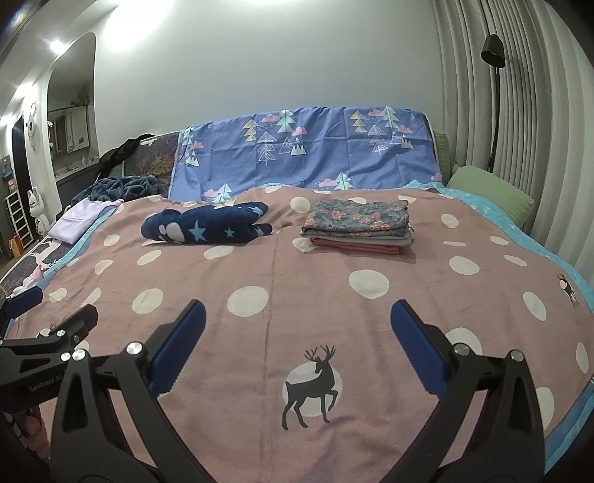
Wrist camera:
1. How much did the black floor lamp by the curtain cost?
The photo can't tell that.
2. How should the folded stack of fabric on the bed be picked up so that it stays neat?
Support it from underneath and keep it level so the layers don't slide apart or unfold.
3. How far into the scene is the pink polka-dot blanket @ (315, 279), counting from the camera in cm? Digits only.
39.2
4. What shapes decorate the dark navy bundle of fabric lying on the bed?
Light blue stars
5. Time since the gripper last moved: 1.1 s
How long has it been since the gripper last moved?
1.1 seconds
